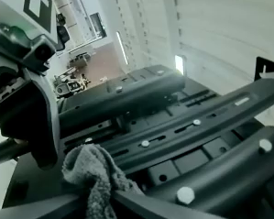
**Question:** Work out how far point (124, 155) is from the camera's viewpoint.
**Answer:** Somewhere near 19.7 centimetres.

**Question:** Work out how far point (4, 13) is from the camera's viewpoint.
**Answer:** Somewhere near 6.7 centimetres.

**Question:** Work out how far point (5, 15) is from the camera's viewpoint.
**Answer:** Somewhere near 6.9 centimetres.

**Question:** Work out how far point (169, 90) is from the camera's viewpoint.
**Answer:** Somewhere near 28.5 centimetres.

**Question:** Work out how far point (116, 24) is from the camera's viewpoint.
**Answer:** Somewhere near 463.9 centimetres.

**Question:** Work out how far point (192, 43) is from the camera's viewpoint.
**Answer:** Somewhere near 216.4 centimetres.

